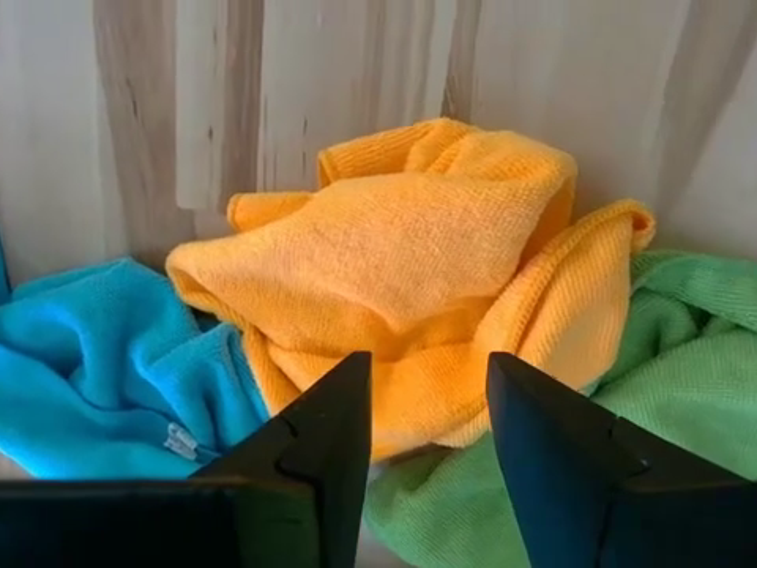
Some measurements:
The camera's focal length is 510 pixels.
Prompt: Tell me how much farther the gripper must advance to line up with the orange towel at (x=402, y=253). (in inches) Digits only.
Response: 3.7

